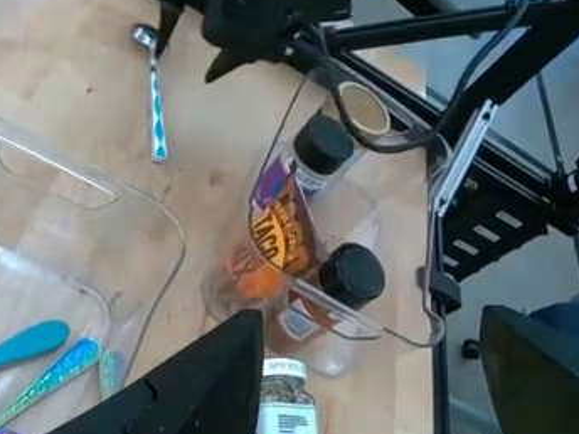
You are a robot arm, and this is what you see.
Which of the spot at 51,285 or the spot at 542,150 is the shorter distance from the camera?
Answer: The spot at 51,285.
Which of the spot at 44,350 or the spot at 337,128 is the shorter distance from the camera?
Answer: The spot at 44,350.
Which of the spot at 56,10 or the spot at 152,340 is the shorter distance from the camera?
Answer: The spot at 152,340.
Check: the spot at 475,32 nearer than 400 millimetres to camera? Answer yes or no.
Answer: No.
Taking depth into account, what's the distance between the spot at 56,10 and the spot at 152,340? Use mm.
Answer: About 321 millimetres.
